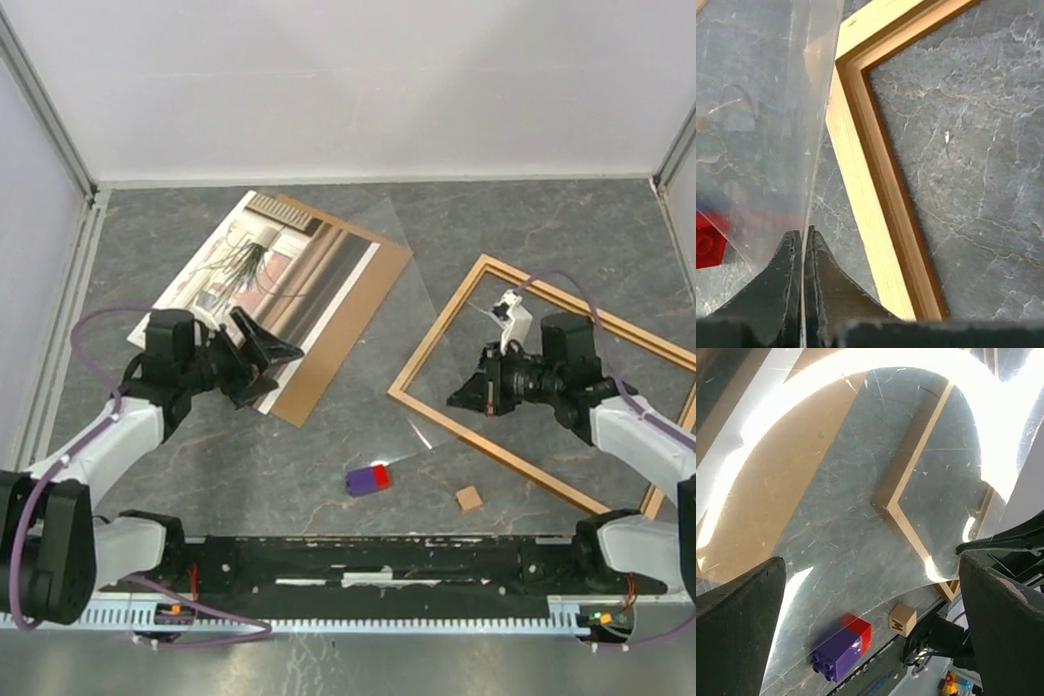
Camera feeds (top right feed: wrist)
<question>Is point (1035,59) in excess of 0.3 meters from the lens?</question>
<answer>No</answer>
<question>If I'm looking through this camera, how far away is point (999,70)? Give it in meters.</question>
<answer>Around 0.193 meters</answer>
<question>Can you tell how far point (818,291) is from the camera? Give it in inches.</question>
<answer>Around 3.5 inches</answer>
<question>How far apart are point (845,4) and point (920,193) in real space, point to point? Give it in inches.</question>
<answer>Around 4.2 inches</answer>
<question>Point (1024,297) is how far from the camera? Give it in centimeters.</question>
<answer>Around 18.5 centimeters</answer>
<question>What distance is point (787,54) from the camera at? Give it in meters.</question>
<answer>Around 0.254 meters</answer>
